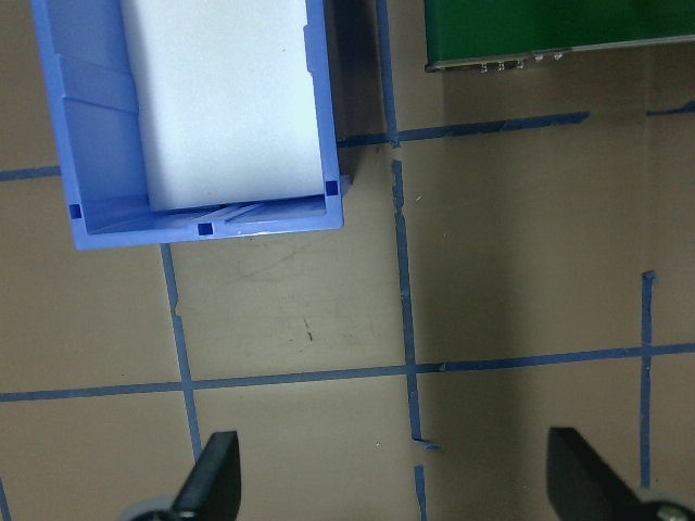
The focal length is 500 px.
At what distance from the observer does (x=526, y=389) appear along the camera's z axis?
1.726 ft

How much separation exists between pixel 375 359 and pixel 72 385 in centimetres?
33.7

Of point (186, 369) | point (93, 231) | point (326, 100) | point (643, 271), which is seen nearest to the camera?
point (326, 100)

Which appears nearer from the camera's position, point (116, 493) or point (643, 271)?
point (643, 271)

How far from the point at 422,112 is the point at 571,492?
40.4 centimetres

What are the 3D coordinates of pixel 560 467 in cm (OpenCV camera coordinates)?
(5.5, 5.4, 13.1)

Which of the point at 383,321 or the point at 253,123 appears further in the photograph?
the point at 383,321

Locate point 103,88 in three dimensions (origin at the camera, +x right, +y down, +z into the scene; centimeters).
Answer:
(-20.2, -14.1, 40.8)

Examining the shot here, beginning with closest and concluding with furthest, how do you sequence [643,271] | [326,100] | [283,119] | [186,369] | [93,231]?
[326,100] → [93,231] → [283,119] → [643,271] → [186,369]

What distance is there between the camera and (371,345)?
526 millimetres

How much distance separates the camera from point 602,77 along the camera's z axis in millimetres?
461

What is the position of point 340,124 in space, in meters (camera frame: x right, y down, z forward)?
(-0.011, -0.132, 0.483)

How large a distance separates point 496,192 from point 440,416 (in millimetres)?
242

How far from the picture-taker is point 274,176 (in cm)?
46.5

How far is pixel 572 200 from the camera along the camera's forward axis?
0.485 meters

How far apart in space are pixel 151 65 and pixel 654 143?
469mm

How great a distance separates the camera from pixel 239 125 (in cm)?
45.8

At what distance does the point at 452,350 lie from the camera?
52.2 cm

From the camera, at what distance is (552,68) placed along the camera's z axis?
0.463m

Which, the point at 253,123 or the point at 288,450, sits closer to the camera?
the point at 253,123

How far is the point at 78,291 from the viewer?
20.97 inches

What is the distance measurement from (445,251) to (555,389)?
0.615 ft

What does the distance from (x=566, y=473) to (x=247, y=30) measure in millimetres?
433
